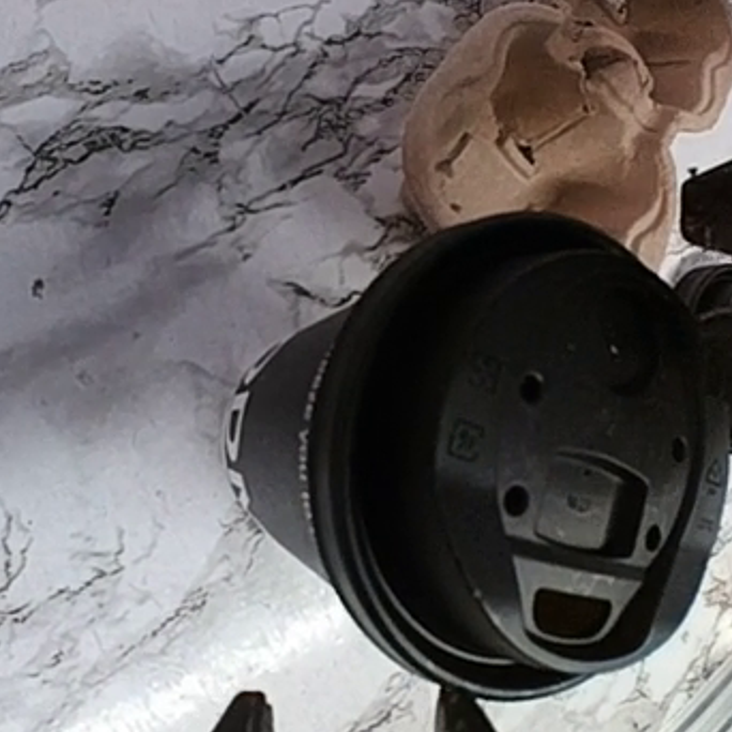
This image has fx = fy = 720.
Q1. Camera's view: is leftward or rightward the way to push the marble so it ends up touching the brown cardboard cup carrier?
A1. rightward

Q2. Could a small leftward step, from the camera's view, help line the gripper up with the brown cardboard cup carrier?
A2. no

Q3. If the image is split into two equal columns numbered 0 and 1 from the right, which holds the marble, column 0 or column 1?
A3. column 1

